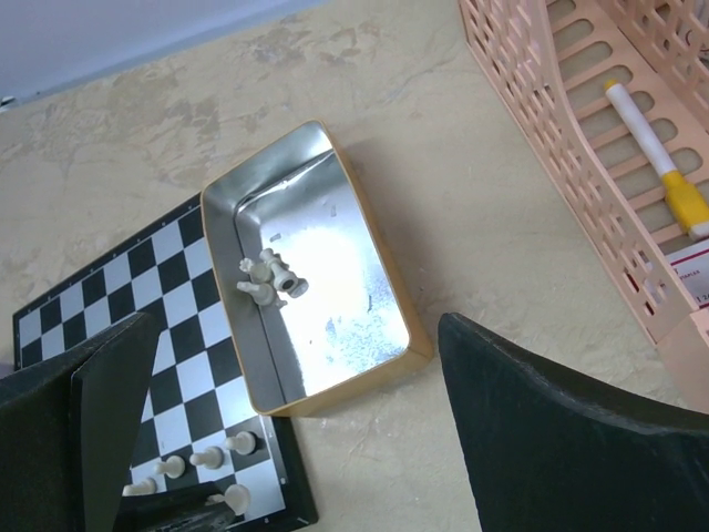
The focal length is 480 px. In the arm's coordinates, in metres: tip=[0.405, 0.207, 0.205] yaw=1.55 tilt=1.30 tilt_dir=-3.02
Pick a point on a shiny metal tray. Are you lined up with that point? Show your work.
Shiny metal tray: pixel (284, 205)
Where the gripper would land, going straight down: (443, 391)
Gap right in the picture ≈ -0.111 m
Gap up in the picture ≈ 0.158 m
Picture right, in the arm's axes = (cos(yaw), sin(yaw)) = (cos(1.55), sin(1.55)) = (0.021, 1.000)
Picture up, in the arm's axes = (-sin(yaw), cos(yaw)) = (-1.000, 0.021)
Move = gap right × picture right + gap up × picture up = -0.111 × (0.021, 1.000) + 0.158 × (-1.000, 0.021) = (-0.160, -0.108) m
Target = tip + move = (0.405, 0.207) + (-0.160, -0.108) = (0.245, 0.099) m
Distance to move = √((-0.160)² + (-0.108)²) = 0.193 m
Lined up (within 0.02 m)? 0.193 ≥ 0.02, so no
